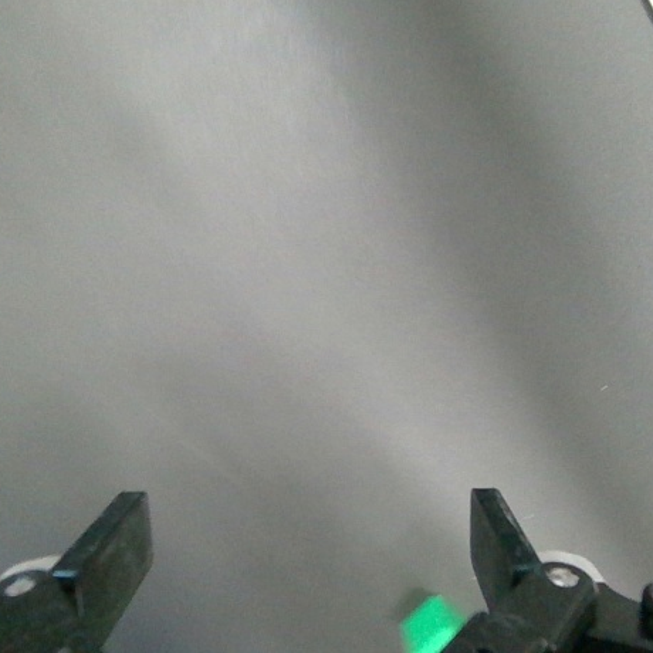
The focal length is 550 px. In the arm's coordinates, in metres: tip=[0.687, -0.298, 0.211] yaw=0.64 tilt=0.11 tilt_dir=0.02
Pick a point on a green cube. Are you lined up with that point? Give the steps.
Green cube: at (427, 625)
Going straight down, the gripper lands at: (302, 360)
Gap right in the picture ≈ 0.088 m
Gap up in the picture ≈ -0.208 m
Picture right, in the arm's axes = (cos(yaw), sin(yaw)) = (cos(0.64), sin(0.64)) = (0.802, 0.597)
Picture up, in the arm's axes = (-sin(yaw), cos(yaw)) = (-0.597, 0.802)
Move = gap right × picture right + gap up × picture up = 0.088 × (0.802, 0.597) + (-0.208) × (-0.597, 0.802) = (0.195, -0.114) m
Goal = tip + move = (0.687, -0.298) + (0.195, -0.114) = (0.882, -0.412) m
Length of the move = √(0.195² + (-0.114)²) = 0.226 m
Lined up (within 0.02 m)? 0.226 ≥ 0.02, so no
